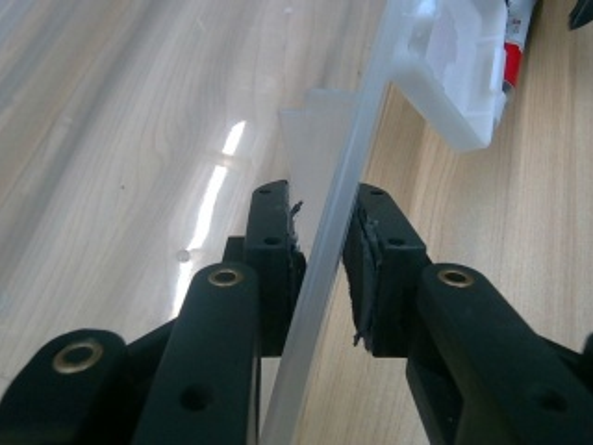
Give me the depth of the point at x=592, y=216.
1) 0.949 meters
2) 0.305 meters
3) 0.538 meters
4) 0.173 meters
4)

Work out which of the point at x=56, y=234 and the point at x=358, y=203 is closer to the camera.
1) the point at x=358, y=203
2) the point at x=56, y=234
1)

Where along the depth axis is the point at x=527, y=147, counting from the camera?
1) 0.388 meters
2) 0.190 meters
2)

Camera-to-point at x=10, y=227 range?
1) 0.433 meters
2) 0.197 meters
2)

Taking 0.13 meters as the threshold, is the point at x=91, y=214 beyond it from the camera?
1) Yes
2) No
1)

